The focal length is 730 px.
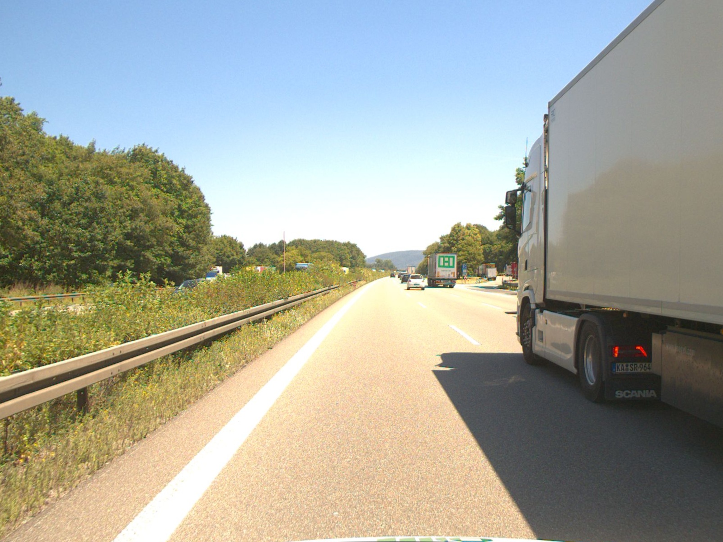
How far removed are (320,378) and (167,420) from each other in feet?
10.6

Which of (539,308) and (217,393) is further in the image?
(539,308)

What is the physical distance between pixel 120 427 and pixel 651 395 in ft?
17.1

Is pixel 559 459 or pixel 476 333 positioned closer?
pixel 559 459

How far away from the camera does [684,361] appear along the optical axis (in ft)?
23.2

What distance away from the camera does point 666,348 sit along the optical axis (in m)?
7.18

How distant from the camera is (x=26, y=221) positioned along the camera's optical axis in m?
50.3

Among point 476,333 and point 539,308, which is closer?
point 539,308

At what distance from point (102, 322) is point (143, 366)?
2.49 ft

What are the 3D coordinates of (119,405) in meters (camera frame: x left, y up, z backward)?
(2.69, -1.43, -8.27)

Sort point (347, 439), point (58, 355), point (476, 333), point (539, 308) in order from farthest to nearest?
point (476, 333) > point (539, 308) > point (58, 355) > point (347, 439)

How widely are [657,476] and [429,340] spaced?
37.4 ft

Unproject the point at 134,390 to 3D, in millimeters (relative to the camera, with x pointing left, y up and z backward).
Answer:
(2532, -1275, -8299)

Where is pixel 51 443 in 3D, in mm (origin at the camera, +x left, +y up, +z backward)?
(2644, -1404, -6385)

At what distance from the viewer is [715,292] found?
18.6 ft

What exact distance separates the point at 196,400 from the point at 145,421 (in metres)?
1.30

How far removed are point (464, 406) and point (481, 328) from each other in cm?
1242

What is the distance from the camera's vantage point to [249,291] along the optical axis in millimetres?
19329

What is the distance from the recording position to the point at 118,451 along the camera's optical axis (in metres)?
6.36

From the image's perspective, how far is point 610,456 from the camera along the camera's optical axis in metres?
6.12

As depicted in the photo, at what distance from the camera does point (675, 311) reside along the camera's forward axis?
649 cm

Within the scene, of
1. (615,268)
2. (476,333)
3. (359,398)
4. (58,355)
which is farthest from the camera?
(476,333)

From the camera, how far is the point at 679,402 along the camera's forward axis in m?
7.20
